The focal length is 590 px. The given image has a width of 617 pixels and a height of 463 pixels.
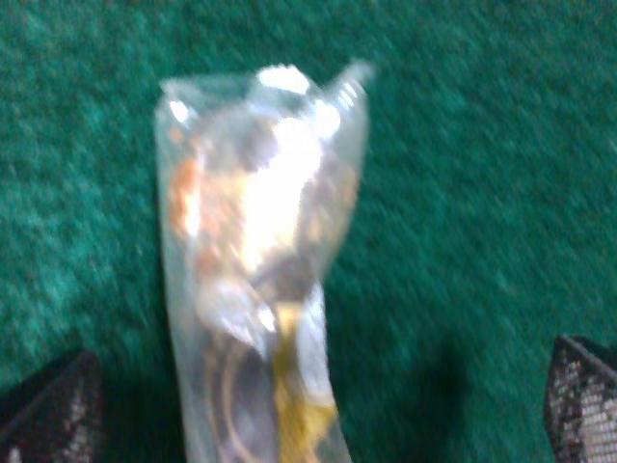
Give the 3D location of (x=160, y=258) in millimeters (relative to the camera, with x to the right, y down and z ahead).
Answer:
(-37, 7, 144)

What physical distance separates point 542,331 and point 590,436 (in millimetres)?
56

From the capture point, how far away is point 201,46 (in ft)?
0.448

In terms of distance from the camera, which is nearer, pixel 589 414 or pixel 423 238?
pixel 589 414

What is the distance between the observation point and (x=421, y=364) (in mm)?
151

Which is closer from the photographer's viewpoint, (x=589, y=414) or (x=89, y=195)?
(x=589, y=414)

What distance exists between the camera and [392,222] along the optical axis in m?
0.145

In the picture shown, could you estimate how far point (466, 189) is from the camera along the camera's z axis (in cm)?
14.5

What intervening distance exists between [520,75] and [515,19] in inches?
0.51

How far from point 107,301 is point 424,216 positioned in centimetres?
8.1

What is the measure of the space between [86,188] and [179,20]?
0.147 feet

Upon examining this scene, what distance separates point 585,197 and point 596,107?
2.2 cm

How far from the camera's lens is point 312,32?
5.40 inches

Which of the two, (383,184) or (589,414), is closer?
(589,414)

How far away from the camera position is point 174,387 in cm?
14.9

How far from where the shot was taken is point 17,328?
14.5cm

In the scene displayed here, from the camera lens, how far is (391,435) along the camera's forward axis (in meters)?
0.154

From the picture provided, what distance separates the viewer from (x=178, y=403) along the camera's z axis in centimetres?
15.0

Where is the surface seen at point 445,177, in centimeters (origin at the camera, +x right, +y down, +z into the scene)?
(3.3, -1.4, 14.4)

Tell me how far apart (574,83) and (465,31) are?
0.029 m

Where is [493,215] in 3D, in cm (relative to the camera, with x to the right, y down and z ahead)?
(4.5, -0.4, 14.6)
